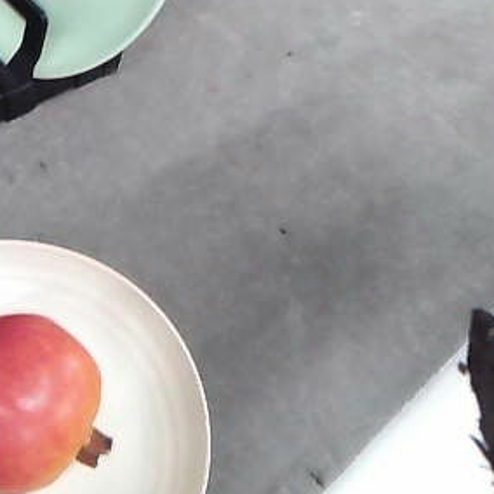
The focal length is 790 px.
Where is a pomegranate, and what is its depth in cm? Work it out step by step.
Position in the image: (14, 387)
Edges: (0, 318), (27, 491)
Apparent size = √((27 - 0)² + (491 - 318)²) = 175 px
True size ≈ 7.6 cm
Depth = focal length × true size / apparent size = 790 × 7.6 / 175 = 34.3 cm
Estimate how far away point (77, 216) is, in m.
0.498
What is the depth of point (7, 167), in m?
0.508
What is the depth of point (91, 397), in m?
0.368
